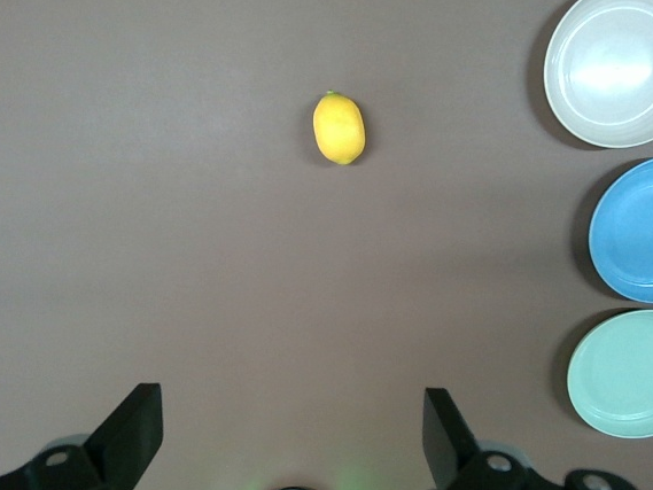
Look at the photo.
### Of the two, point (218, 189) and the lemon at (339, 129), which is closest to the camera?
The lemon at (339, 129) is in front.

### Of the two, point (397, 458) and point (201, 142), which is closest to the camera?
Point (201, 142) is in front.

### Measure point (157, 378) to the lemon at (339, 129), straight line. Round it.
~0.47 m

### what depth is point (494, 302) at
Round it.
It's 0.64 m away.

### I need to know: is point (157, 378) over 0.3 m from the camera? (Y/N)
Y

